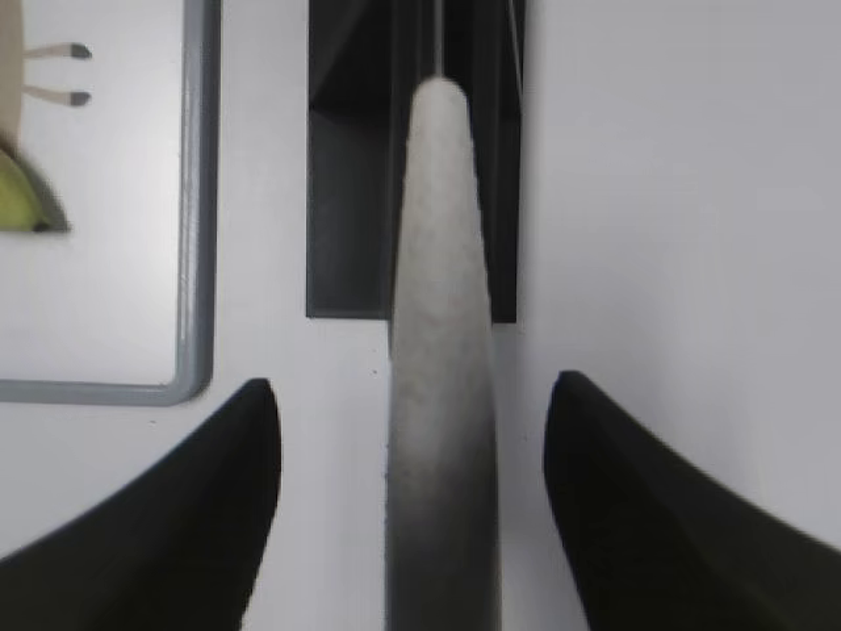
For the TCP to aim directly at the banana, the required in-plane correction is 4.9 in to the left and 0.4 in up.
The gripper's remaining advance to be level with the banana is 4.1 in.
